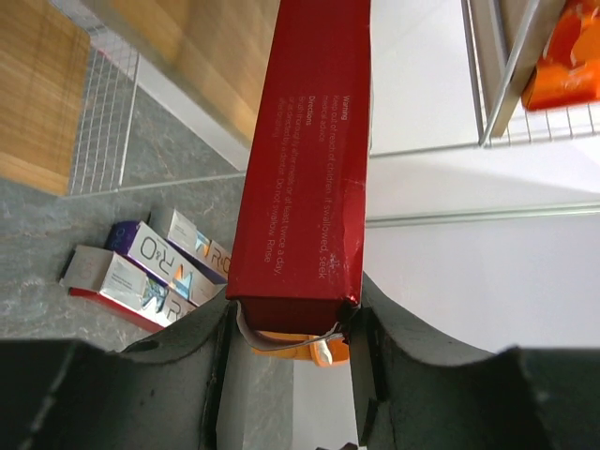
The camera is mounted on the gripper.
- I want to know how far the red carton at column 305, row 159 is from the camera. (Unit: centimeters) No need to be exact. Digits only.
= 12
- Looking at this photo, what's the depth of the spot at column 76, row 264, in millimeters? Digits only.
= 378
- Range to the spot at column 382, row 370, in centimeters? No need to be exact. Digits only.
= 7
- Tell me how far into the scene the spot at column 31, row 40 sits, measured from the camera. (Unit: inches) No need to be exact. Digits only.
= 14
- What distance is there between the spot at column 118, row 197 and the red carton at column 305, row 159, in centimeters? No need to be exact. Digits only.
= 41
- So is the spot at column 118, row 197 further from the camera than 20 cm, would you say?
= Yes
